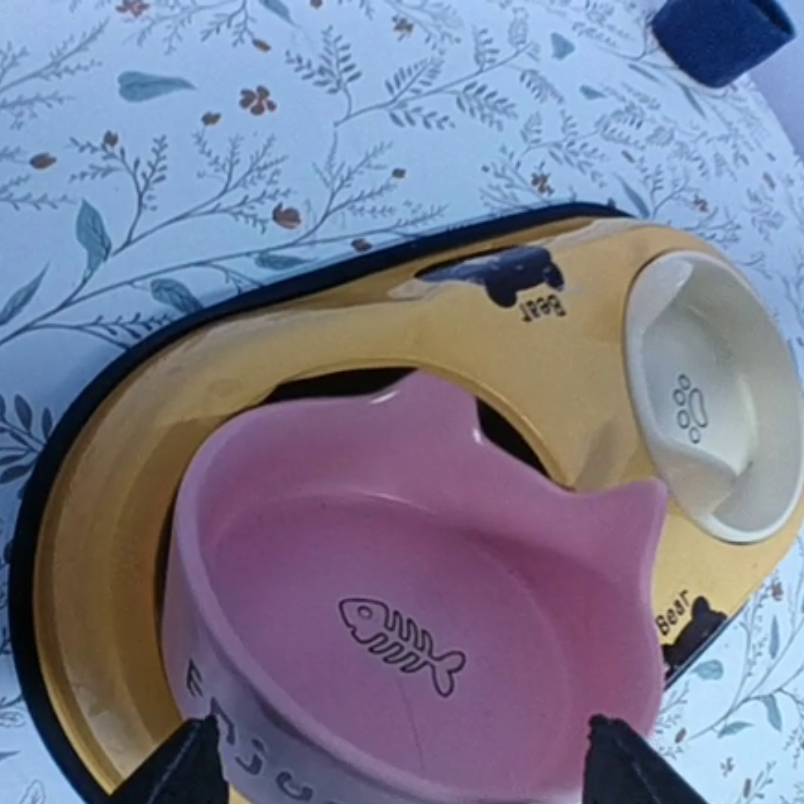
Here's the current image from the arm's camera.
**Question:** aligned with the pink bowl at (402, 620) within 1.4 cm? Answer yes or no.
**Answer:** No.

**Question:** What's the approach distance from the fingertips to the pink bowl?
**Answer:** Approx. 6.1 cm.

